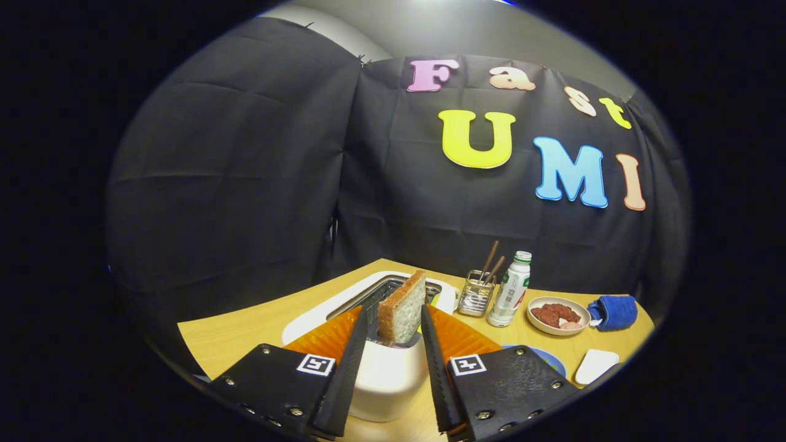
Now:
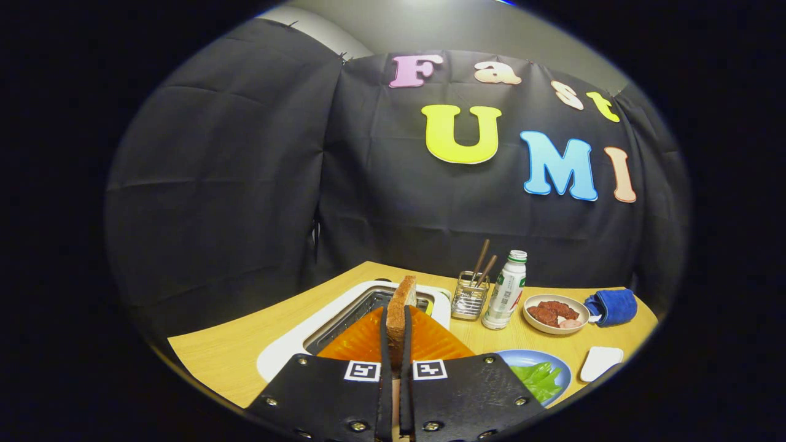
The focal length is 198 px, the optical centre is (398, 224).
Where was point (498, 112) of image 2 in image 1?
[513, 117]
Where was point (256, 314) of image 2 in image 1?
[272, 303]
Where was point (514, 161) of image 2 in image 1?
[527, 166]
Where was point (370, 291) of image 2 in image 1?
[385, 279]
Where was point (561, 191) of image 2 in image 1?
[572, 197]
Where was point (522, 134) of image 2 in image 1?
[535, 140]
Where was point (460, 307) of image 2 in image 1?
[467, 304]
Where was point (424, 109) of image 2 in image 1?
[440, 114]
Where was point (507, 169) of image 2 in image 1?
[520, 174]
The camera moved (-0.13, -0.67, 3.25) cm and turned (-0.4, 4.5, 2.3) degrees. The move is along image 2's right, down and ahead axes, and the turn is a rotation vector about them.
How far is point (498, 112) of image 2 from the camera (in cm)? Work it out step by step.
Same point in image 1: (513, 117)
Lens distortion: too large to triangulate
Depth by eye ~ 58.3 cm
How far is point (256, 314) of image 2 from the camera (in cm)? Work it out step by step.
Same point in image 1: (272, 303)
Lens distortion: too large to triangulate
Depth by eye ~ 30.8 cm
